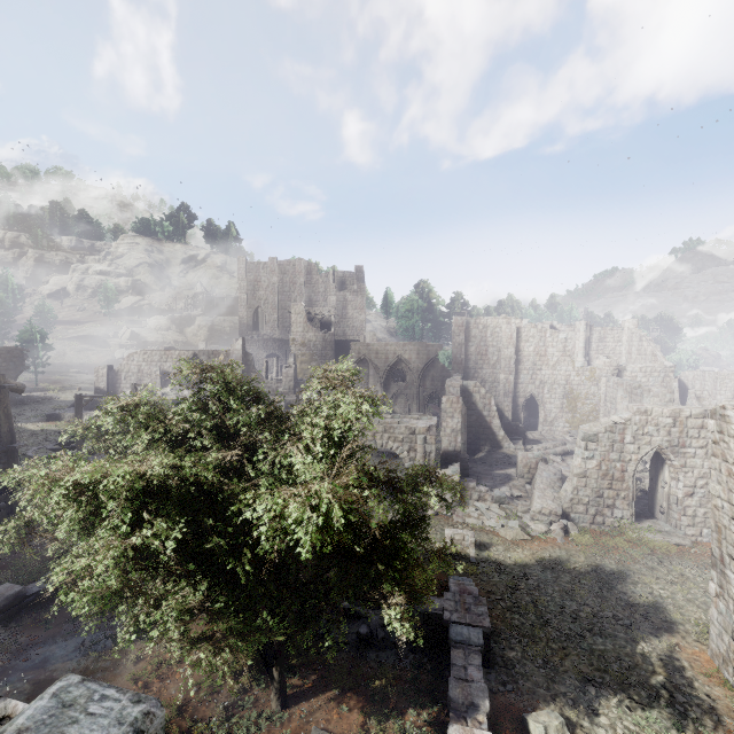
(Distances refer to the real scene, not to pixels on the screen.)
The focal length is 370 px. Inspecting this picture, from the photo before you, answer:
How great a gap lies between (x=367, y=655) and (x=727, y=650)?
975cm

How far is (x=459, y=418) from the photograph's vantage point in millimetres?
24609

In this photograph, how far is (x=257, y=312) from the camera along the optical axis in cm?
6062

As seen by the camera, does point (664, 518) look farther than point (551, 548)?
Yes

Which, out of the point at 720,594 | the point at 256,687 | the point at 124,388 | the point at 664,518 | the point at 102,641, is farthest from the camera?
the point at 124,388

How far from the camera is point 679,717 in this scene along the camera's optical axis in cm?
882

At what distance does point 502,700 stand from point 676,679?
16.1 ft

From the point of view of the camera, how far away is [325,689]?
9445mm

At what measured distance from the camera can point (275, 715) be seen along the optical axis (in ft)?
29.0

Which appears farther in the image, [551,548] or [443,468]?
[443,468]

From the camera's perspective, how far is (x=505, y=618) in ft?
40.1

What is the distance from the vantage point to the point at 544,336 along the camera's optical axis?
37.2m

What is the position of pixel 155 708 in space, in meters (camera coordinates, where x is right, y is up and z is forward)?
(-1.05, -1.69, 1.81)

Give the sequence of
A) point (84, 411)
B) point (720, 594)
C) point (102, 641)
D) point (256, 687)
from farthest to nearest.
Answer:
point (84, 411)
point (102, 641)
point (720, 594)
point (256, 687)

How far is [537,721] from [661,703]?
11.5 ft

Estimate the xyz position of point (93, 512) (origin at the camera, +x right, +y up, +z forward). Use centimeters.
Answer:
(-478, -254, 642)

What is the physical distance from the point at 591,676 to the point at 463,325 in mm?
31864

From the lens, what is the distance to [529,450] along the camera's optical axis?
29312 millimetres

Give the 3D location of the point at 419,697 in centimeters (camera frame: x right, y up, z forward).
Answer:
(132, -837, 928)

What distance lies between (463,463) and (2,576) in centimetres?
2288

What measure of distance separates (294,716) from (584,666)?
797cm

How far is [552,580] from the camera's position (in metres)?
14.3
